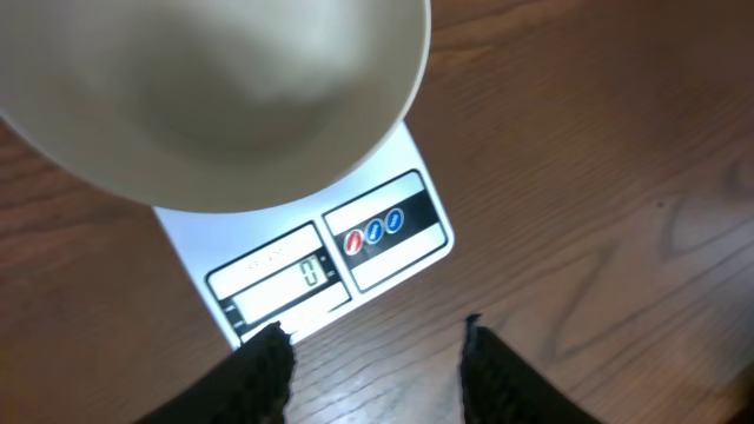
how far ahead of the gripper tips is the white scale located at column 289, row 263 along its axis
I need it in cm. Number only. 11.6
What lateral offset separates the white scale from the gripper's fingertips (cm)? left 5.3
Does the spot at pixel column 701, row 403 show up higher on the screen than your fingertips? no
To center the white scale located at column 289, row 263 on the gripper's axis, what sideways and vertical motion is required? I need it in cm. left 5.3, down 5.2
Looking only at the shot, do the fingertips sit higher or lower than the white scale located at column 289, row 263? lower
